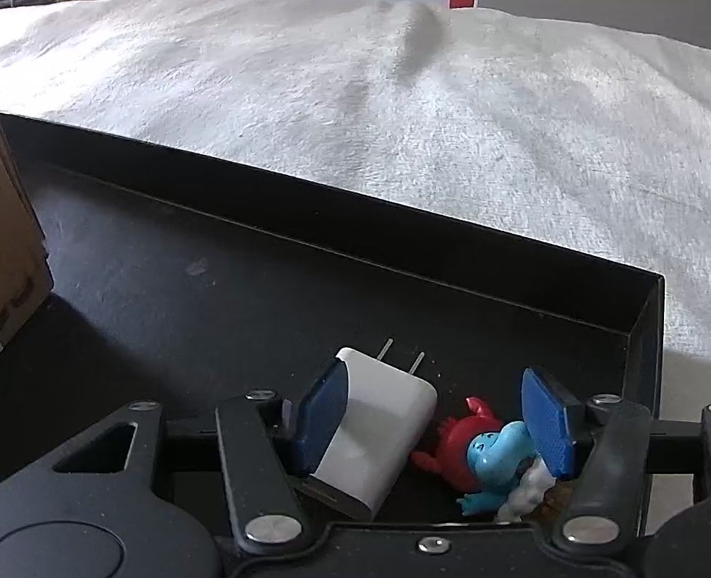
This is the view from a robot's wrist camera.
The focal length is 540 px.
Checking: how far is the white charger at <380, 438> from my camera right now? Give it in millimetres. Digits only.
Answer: 150
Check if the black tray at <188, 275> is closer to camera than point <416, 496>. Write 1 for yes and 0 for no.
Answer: 0
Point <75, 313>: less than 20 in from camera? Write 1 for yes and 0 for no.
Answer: 1
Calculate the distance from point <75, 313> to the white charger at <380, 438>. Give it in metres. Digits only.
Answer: 0.15
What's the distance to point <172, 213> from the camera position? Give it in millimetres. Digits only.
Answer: 253
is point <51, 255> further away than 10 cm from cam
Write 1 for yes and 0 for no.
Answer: 1
